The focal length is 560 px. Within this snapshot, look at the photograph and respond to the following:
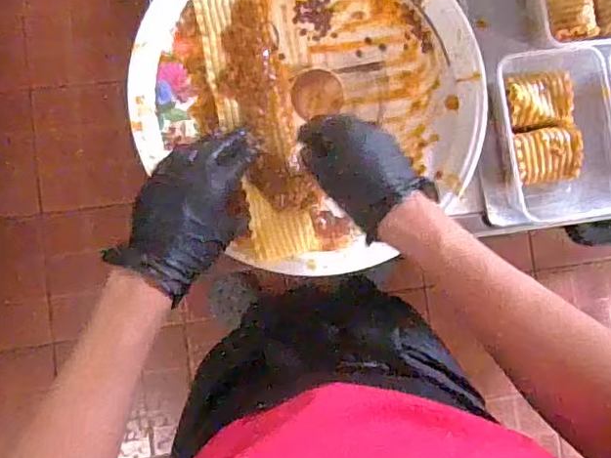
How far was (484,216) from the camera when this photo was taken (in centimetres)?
59.9

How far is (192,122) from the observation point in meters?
0.56

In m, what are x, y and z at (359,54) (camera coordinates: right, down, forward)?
(0.057, -0.184, 0.579)

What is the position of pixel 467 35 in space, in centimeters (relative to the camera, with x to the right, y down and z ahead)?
(16.8, -20.1, 56.8)

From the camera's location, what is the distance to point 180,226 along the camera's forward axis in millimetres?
469

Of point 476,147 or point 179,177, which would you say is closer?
point 179,177

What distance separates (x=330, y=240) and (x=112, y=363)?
0.24m

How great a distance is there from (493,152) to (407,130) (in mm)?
95

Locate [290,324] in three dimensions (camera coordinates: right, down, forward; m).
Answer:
(-0.015, 0.094, 0.568)

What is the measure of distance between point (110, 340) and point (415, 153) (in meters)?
0.35

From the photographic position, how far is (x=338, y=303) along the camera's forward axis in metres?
0.57

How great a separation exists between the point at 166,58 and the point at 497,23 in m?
0.36

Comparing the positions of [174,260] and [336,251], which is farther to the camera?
[336,251]

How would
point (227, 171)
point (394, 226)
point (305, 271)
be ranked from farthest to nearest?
point (305, 271)
point (227, 171)
point (394, 226)

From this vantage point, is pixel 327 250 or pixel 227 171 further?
pixel 327 250

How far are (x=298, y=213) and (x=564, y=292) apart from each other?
1169mm

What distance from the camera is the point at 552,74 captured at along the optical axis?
1.889 ft

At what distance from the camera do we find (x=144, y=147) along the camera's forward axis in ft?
1.73

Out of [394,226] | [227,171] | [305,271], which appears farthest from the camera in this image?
[305,271]

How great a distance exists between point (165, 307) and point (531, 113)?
1.322 ft

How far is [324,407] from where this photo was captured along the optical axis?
14.45 inches

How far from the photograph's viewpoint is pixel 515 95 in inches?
22.24

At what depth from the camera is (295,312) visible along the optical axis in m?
0.57
